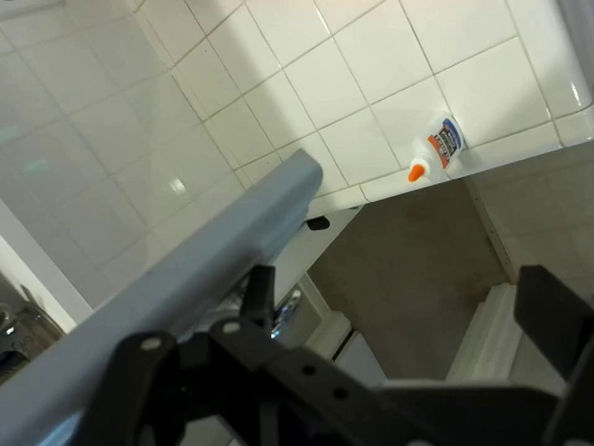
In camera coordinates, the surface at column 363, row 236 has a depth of 2.264 m.
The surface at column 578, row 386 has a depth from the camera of 0.085 m.
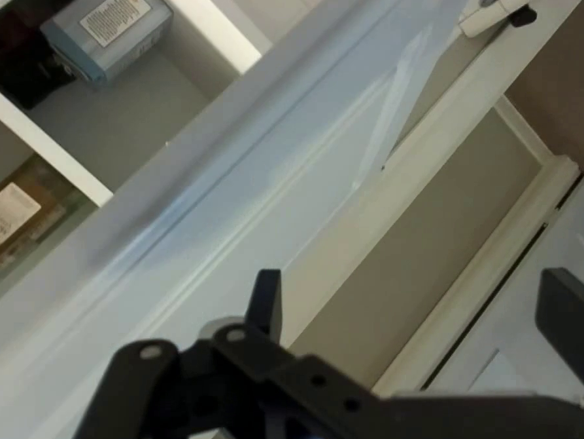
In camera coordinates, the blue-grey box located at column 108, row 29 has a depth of 0.595 m.
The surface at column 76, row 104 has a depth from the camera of 0.756 m.
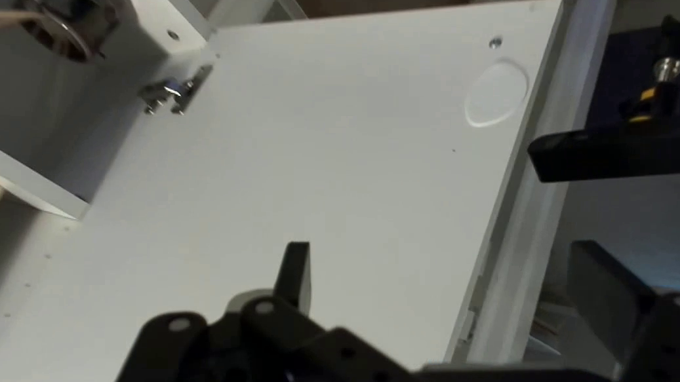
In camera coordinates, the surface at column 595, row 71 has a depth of 1.662 m.
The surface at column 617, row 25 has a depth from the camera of 1.938 m.
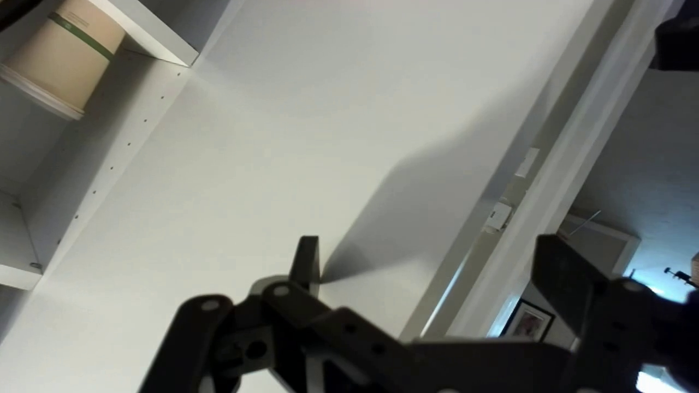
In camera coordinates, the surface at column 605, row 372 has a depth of 0.075 m.
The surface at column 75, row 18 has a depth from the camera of 0.466 m.
